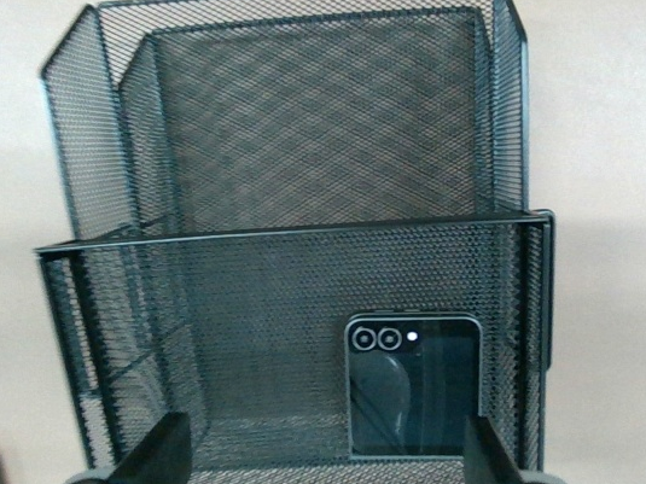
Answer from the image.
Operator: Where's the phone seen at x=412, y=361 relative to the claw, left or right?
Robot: Right.
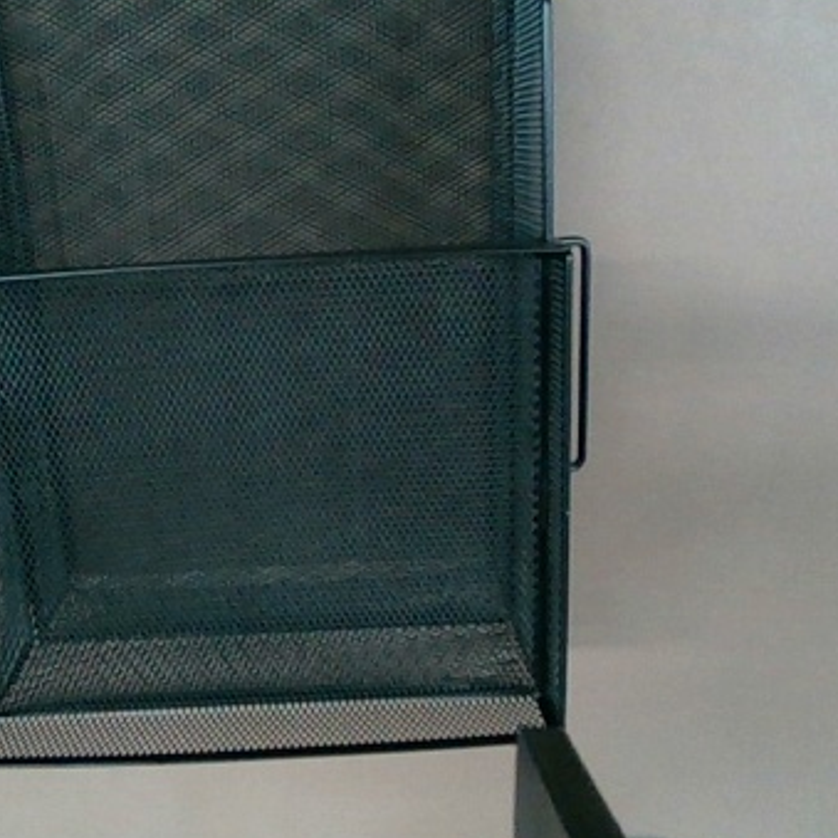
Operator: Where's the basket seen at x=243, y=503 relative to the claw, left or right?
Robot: Left.
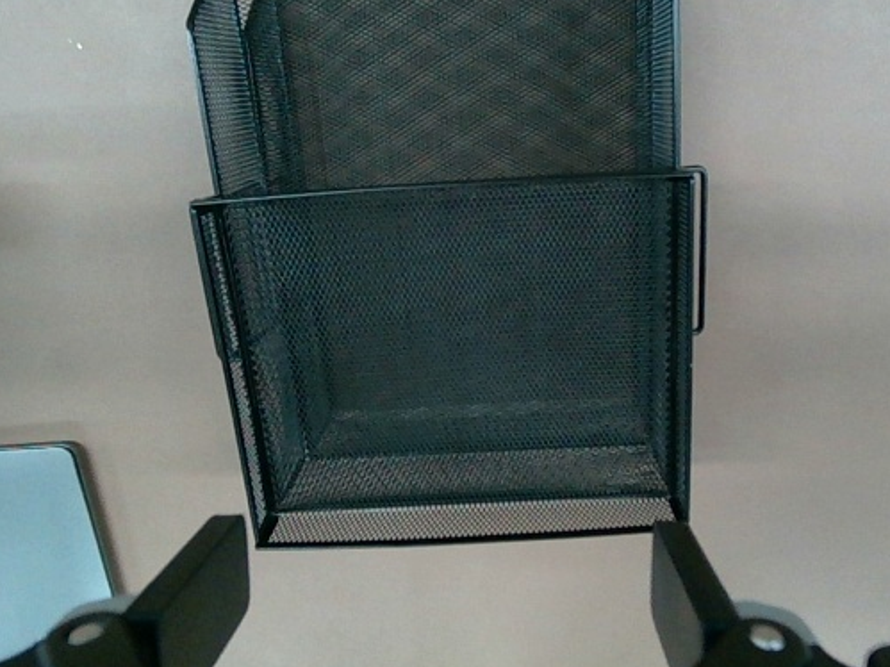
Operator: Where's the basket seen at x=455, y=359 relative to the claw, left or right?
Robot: Left.
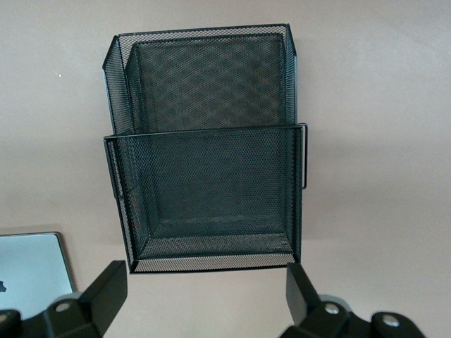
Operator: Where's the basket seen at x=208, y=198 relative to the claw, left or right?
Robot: Left.
